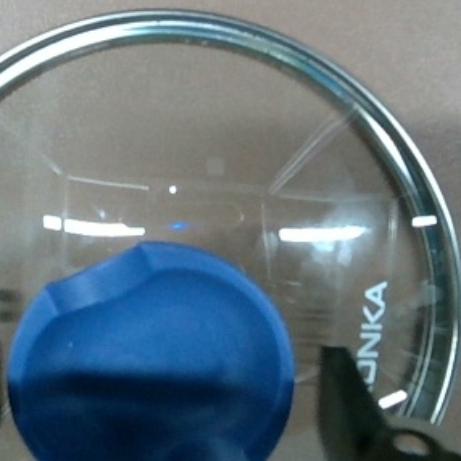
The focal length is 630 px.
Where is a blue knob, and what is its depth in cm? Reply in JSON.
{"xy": [152, 360], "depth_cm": 13.1}
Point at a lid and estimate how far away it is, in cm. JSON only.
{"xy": [191, 129], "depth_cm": 18.3}
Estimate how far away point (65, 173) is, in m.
0.184
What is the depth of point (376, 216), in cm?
18.4
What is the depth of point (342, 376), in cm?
13.7
